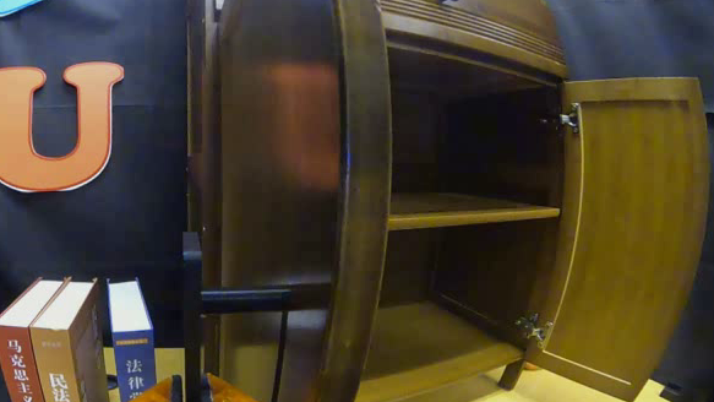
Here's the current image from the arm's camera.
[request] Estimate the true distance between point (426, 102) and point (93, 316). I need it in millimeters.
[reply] 767 millimeters.
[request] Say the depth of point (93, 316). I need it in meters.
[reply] 0.35 meters.
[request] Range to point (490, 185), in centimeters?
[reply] 73 centimeters.
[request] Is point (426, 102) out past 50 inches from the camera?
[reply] No.
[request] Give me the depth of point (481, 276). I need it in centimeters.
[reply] 75 centimeters.
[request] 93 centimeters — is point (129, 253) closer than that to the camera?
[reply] Yes.
